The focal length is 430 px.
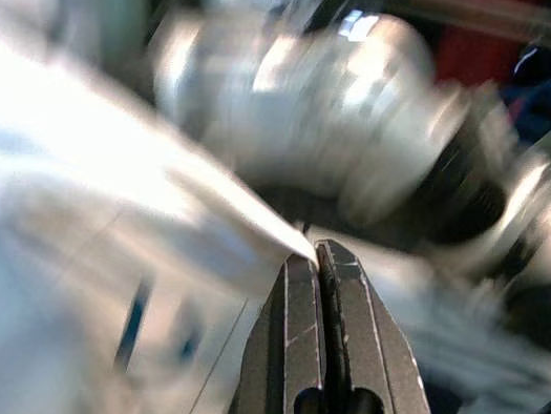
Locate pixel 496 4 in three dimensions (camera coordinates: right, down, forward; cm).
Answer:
(43.4, -39.6, 81.5)

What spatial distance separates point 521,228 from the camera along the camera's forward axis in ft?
0.627

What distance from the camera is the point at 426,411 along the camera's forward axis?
0.063m

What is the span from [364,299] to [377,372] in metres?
0.013

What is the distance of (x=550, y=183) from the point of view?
0.648ft

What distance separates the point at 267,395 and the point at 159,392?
0.884 m

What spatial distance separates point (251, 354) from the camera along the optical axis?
72mm

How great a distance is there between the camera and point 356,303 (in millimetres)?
77

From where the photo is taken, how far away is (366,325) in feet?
0.244

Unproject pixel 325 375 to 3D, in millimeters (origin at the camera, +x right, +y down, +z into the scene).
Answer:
(8, 27, 68)

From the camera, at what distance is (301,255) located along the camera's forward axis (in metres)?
0.087

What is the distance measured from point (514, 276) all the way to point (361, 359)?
0.557ft

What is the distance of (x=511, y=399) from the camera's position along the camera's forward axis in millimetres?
827

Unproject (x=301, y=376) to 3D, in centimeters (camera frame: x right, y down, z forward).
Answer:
(0.4, 2.6, 6.4)

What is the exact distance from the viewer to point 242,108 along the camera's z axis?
18.3 centimetres
